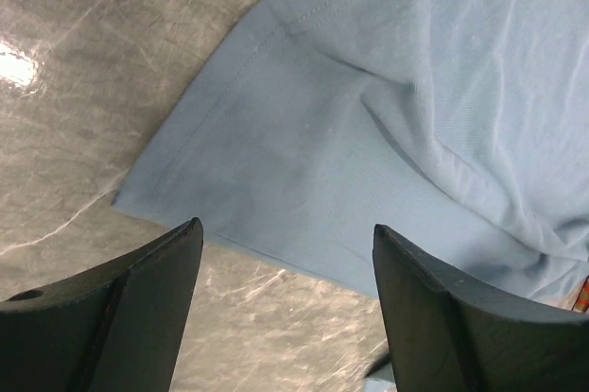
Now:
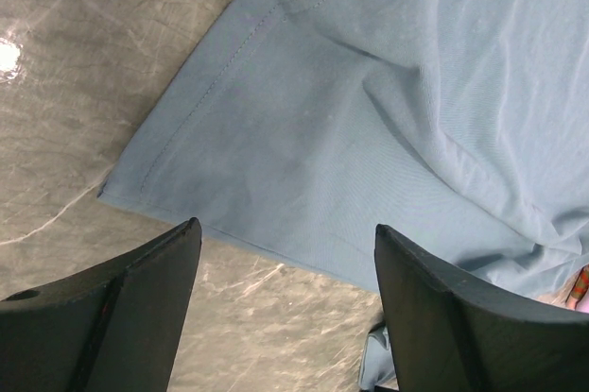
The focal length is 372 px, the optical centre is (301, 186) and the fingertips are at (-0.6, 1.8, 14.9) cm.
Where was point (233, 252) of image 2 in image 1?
[235, 258]
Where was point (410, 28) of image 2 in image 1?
[404, 47]
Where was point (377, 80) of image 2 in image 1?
[374, 95]
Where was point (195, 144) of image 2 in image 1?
[202, 156]
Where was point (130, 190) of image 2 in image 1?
[141, 198]
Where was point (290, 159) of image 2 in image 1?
[292, 169]
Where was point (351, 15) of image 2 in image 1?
[347, 35]
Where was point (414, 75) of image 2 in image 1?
[408, 89]
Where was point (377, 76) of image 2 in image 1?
[374, 91]
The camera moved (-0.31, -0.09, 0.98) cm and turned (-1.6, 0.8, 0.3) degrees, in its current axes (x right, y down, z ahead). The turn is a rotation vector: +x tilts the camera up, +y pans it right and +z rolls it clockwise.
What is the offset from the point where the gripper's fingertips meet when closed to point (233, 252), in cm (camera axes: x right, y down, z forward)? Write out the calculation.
Same point in image 1: (235, 258)
Lens distortion: small
Without the rotation = (235, 258) rotated by (1.6, -0.8, -0.3) degrees = (230, 248)
Disparity in y = 248 − 252 = -4 px, too small to triangulate
Estimated depth ≈ 24.2 cm
Right of the camera = (x − centre x) × depth / focal length = (233 − 301) × 24.2 / 372 = -4.4 cm
Down from the camera = (y − centre y) × depth / focal length = (252 − 186) × 24.2 / 372 = 4.3 cm
Offset = (right, down, depth) − fingertips = (-4.4, 4.3, 24.2) − (-0.6, 1.8, 14.9) = (-3.8, 2.5, 9.3) cm
Between the fingers? no
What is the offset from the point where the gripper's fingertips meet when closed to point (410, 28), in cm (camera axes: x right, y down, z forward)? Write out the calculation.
Same point in image 1: (404, 47)
Lens distortion: small, but the shift is too small to rely on once the turn is undone
Estimated depth ≈ 17.5 cm
Right of the camera = (x − centre x) × depth / focal length = (410 − 301) × 17.5 / 372 = 5.1 cm
Down from the camera = (y − centre y) × depth / focal length = (28 − 186) × 17.5 / 372 = -7.4 cm
Offset = (right, down, depth) − fingertips = (5.1, -7.4, 17.5) − (-0.6, 1.8, 14.9) = (5.7, -9.2, 2.6) cm
Between the fingers? no
